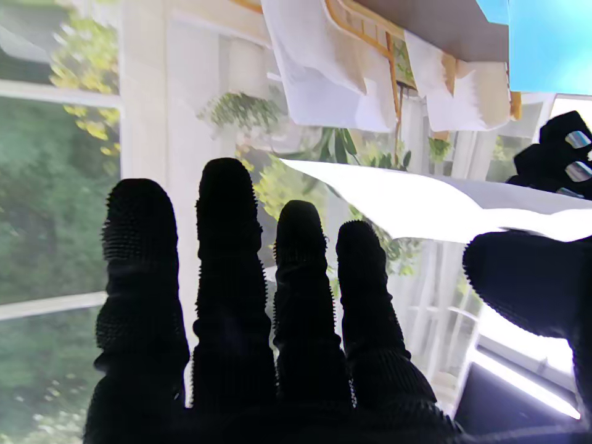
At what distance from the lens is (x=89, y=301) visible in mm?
384

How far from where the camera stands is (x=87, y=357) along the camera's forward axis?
0.394 meters

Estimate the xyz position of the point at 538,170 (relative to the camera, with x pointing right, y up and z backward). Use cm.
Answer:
(17.5, 3.7, -24.6)

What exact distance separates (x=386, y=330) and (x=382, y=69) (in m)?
0.611

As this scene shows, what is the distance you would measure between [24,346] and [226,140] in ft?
1.081

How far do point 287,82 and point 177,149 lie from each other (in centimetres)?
18.9

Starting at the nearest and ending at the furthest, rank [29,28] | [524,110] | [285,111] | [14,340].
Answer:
1. [29,28]
2. [14,340]
3. [285,111]
4. [524,110]

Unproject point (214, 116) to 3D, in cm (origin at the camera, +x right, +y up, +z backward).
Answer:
(-10.5, 13.7, -43.2)

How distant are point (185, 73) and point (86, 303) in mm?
293

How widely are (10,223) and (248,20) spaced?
1.196 ft

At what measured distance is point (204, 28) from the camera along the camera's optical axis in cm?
40.2

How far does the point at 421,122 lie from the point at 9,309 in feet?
2.519

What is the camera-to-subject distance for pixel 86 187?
1.182 ft

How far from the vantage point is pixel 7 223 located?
32.4 centimetres

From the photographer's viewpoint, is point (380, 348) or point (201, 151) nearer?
point (380, 348)

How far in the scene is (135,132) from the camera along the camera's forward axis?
1.240ft

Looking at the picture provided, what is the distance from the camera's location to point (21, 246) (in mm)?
335

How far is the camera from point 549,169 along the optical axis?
0.796 ft

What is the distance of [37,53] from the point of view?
310 mm

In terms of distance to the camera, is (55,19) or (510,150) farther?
(510,150)

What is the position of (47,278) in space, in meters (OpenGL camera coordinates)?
(-0.268, -0.061, -0.355)

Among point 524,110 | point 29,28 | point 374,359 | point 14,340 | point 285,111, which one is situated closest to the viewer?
point 374,359

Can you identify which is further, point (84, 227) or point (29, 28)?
point (84, 227)
